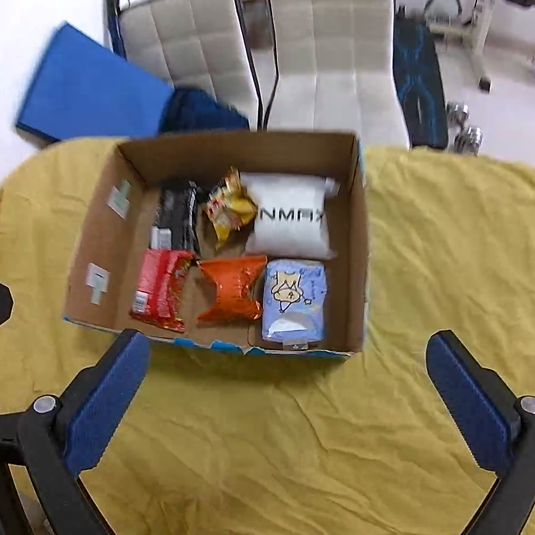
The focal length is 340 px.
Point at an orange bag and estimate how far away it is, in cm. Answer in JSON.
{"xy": [232, 289], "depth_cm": 37.4}
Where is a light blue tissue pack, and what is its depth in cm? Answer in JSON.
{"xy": [293, 297], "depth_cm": 37.1}
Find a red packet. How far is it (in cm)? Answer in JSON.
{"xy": [156, 289], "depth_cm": 39.7}
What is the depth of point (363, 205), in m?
0.343
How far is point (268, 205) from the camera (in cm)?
39.8
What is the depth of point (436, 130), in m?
1.276
